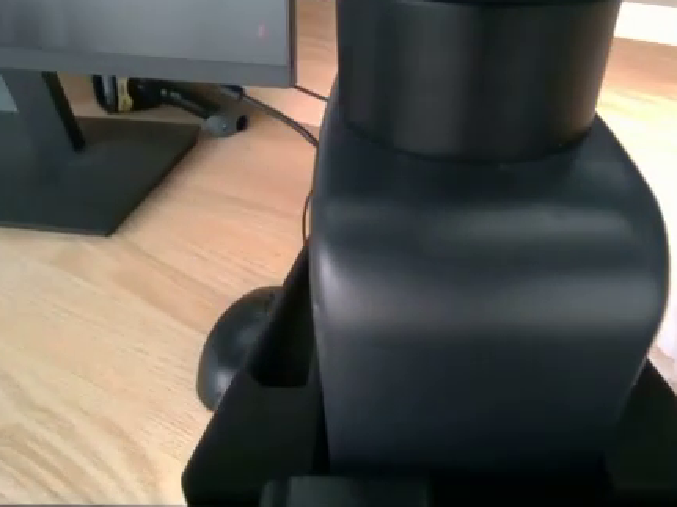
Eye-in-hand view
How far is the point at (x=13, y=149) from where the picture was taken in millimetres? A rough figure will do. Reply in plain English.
Estimated at 540 millimeters.
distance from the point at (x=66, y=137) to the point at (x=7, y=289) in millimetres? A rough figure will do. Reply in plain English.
Best guess: 185 millimeters.
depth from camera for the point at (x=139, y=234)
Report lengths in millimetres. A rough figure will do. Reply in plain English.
438 millimeters from the camera.
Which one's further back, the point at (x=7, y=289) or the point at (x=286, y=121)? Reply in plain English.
The point at (x=286, y=121) lies farther out.
